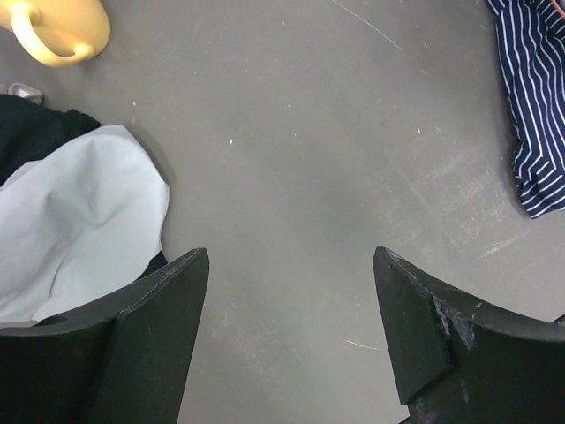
Prompt: how much left or right till im lined up with the striped cloth @ column 531, row 26
Give it in mm. Count right as positive.
Response: 198

Prompt: How far forward is the striped cloth @ column 531, row 26, measured from the fingertips along where the gripper points? Give it in mm.
Response: 219

Prompt: Is the yellow mug @ column 64, row 33 positioned to the left or right of the gripper in this frame?
Response: left

Prompt: How far in front of the end effector tip, along its axis, is the yellow mug @ column 64, row 33? Give it in mm.
Response: 223

